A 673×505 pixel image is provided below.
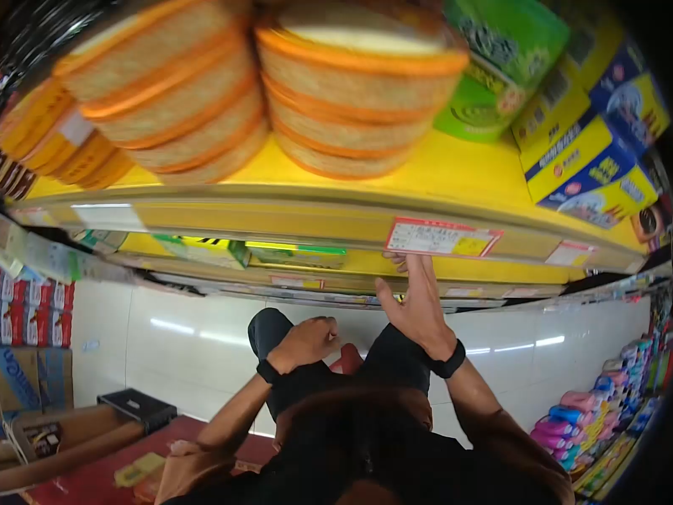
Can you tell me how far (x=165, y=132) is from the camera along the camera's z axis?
0.09 meters

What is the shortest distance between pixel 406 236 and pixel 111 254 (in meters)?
0.56

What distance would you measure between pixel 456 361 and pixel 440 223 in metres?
0.25

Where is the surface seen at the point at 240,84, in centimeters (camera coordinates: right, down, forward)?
(-4.5, -8.5, 10.3)

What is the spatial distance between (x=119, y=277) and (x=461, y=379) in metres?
0.66

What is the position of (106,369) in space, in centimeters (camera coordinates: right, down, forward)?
(-116.7, 63.9, 84.4)

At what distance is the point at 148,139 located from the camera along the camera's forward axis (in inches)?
3.62

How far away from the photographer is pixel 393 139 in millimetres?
122

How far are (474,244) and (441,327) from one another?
0.586ft

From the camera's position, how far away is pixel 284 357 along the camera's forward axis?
38.4 centimetres

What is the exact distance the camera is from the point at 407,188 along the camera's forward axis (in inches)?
6.54

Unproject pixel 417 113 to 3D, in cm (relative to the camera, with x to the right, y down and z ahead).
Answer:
(3.9, -6.2, 10.2)

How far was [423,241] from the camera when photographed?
0.19 m

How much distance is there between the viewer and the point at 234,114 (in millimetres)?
118

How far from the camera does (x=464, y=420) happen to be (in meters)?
0.32

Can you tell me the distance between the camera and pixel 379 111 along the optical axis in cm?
9.8
